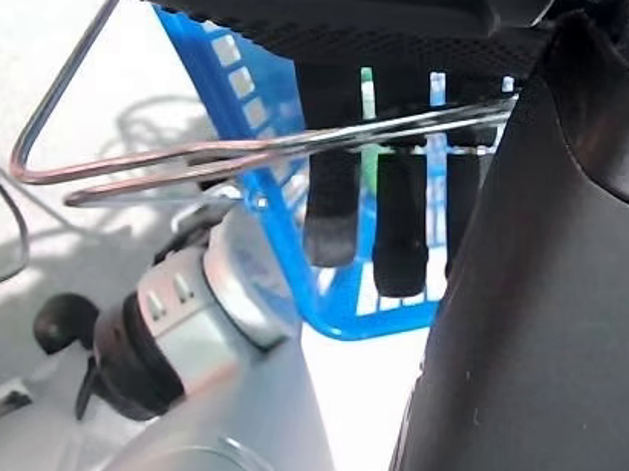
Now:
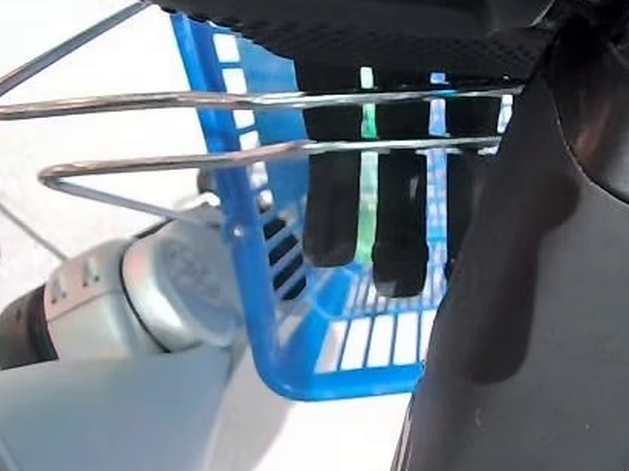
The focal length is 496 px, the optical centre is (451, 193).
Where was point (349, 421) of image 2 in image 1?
[329, 391]
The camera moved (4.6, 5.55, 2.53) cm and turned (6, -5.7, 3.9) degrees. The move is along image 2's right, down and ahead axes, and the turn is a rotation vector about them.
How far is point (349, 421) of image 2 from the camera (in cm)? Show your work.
Same point in image 1: (329, 391)
Lens distortion: small
With the camera's turn undone = (329, 391) rotated by (-6, 5.7, -3.9) degrees = (391, 456)
Shift in x = 391 - 349 = 42 px
Pixels from centre = 391 - 451 = -60 px
Depth = (focal length * move right - pixels from centre * move ahead) / shift = (496 * 4.6 - (-60) * 2.53) / 42 = (2281.6 - (-151.8)) / 42 = 2433.4 / 42 = 57.9 cm
